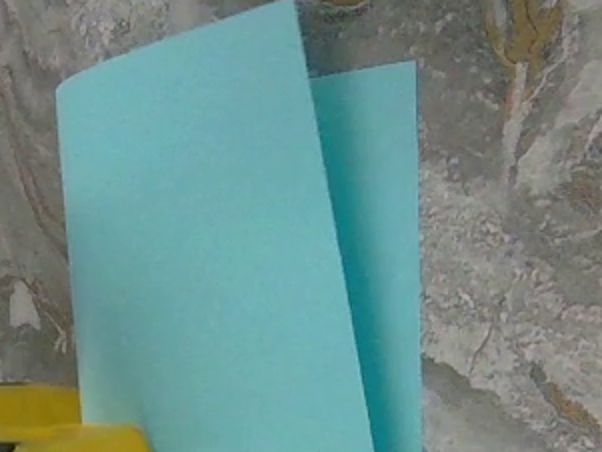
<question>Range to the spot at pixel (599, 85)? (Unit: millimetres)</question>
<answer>The depth is 145 millimetres.</answer>
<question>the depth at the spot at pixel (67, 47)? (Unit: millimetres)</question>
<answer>Depth: 249 millimetres.</answer>
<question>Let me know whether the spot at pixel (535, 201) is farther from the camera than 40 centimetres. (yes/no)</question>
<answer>no</answer>
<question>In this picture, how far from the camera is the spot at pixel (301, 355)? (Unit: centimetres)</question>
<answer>It's about 17 centimetres away.</answer>
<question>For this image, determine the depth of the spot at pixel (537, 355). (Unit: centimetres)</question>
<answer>15 centimetres or so.</answer>
